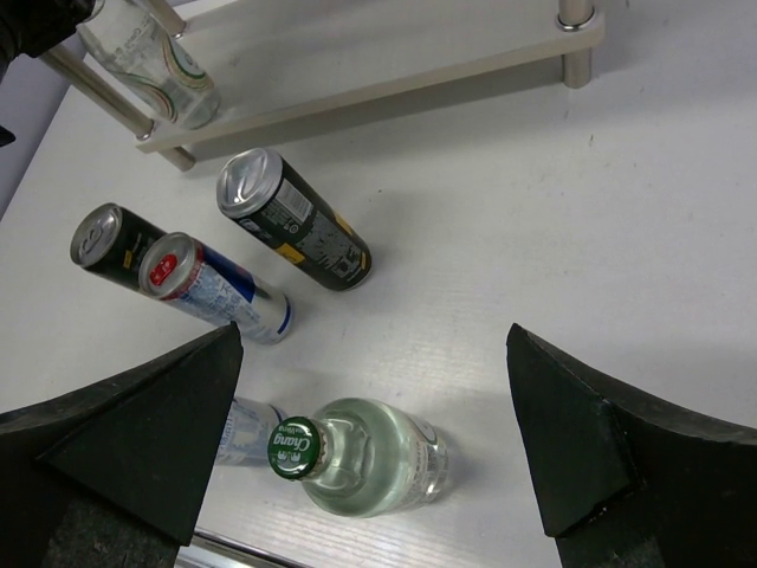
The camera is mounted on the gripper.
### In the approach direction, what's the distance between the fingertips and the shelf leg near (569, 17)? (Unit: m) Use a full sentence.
Along where the gripper points, the separation between its tips and the shelf leg near (569, 17) is 0.304 m.

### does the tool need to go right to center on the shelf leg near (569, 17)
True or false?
True

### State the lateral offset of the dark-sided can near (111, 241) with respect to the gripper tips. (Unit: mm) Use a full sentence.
Seen from the wrist camera, the dark-sided can near (111, 241) is offset from the fingertips by 204 mm left.

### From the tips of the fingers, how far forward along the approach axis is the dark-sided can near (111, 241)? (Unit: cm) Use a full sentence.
The gripper's remaining advance to be level with the dark-sided can near (111, 241) is 16.1 cm.

